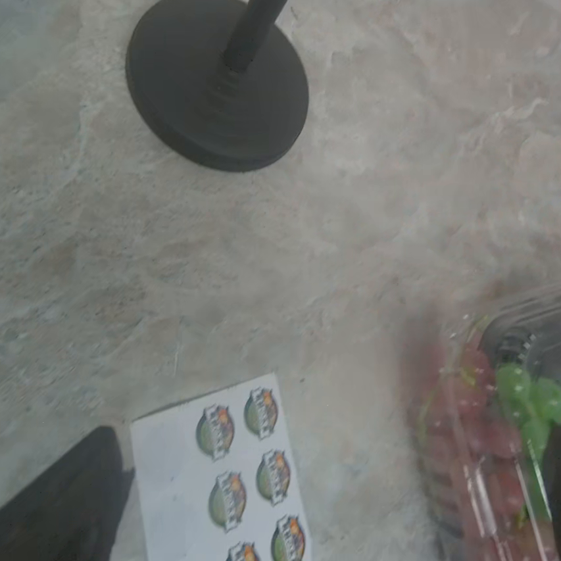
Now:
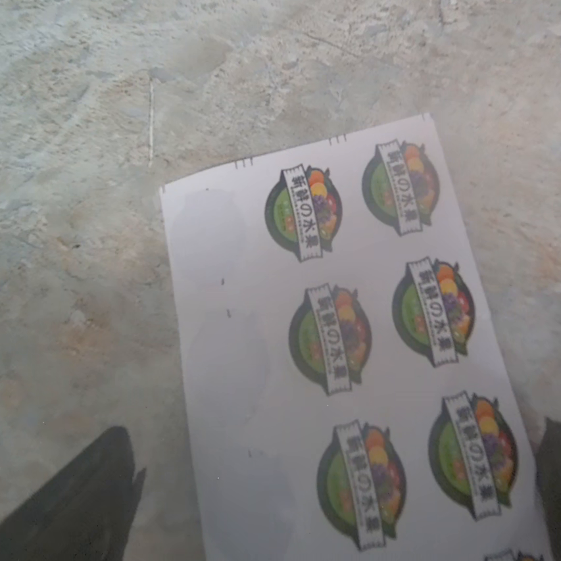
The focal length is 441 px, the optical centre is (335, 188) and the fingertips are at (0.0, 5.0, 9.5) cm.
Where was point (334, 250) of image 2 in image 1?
[230, 452]
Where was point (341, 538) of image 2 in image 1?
out of view
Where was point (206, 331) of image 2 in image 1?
[162, 512]
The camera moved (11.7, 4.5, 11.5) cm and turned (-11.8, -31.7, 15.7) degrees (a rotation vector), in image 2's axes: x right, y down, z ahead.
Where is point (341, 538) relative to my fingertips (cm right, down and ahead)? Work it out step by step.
In image 1: out of view, so can't triangulate
Estimated depth: about 9.4 cm
Right of the camera: about 0.1 cm
Down from the camera: about 7.0 cm
Offset = (right, down, depth) - fingertips = (0.1, 7.0, 9.4) - (0.0, 5.0, 9.5) = (0.1, 2.0, -0.1) cm
Between the fingers? maybe
